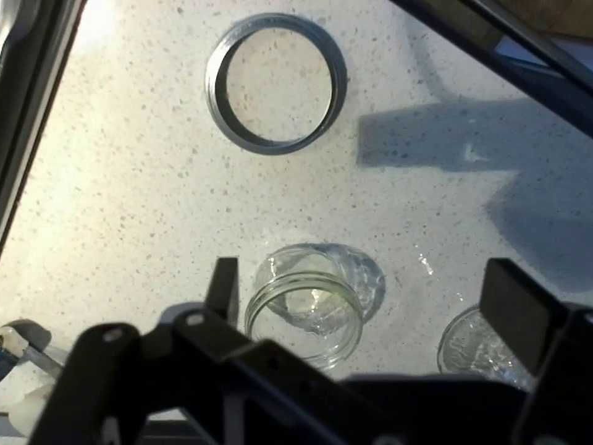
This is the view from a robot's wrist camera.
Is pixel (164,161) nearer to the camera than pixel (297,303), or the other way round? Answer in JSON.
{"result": "pixel (164,161)"}
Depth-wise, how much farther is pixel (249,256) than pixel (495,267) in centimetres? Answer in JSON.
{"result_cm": 20.7}
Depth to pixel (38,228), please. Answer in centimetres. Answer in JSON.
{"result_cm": 33.1}
